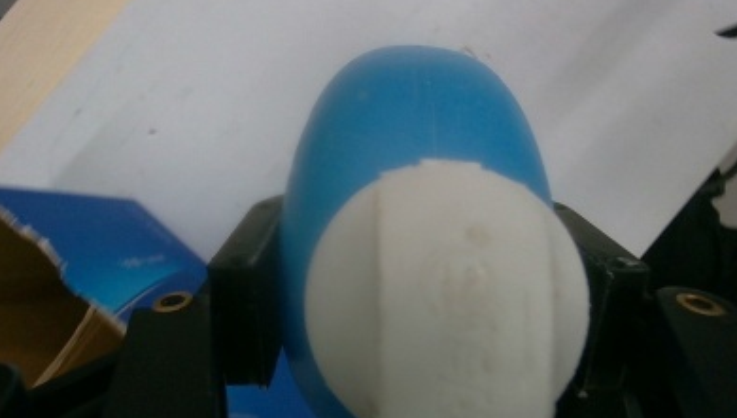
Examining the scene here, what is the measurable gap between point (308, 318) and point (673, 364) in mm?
56

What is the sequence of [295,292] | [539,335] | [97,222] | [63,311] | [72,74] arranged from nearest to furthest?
[539,335] → [295,292] → [97,222] → [63,311] → [72,74]

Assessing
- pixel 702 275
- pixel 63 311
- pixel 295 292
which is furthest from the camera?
pixel 702 275

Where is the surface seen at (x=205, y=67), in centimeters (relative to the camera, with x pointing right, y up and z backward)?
(-14.8, 12.8, -36.9)

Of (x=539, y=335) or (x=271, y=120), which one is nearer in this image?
(x=539, y=335)

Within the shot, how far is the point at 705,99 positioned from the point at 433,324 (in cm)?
45.4

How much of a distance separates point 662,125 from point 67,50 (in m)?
0.548

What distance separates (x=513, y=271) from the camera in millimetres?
54

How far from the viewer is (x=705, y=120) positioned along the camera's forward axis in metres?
0.374

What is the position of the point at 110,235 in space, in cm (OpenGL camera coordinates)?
(-17.3, -1.8, -27.3)

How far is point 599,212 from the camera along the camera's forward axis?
373 mm

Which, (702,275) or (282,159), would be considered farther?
(702,275)

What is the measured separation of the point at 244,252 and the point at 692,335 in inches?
2.96

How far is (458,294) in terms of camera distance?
0.173ft

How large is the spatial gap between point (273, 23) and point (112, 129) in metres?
0.174

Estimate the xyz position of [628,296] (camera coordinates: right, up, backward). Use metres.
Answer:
(0.046, -0.015, -0.073)

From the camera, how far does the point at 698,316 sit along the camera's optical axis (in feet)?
0.218

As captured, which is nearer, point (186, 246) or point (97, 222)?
point (97, 222)

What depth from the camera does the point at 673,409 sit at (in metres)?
0.062

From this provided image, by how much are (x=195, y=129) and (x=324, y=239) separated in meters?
0.346

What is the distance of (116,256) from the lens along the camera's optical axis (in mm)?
251

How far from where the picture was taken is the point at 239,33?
14.55 inches

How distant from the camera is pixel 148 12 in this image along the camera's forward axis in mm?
368
